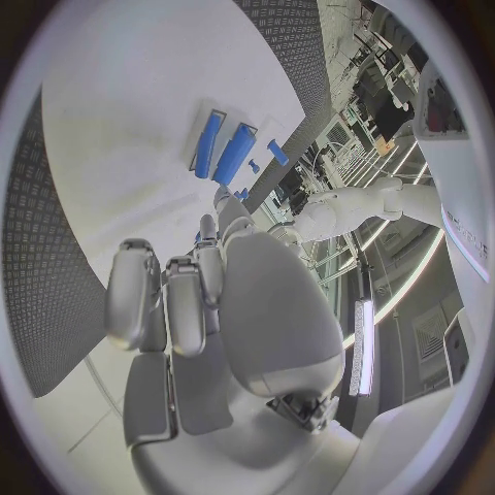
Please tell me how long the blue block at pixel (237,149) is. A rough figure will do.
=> 6 cm
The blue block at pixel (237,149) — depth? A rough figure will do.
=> 14 cm
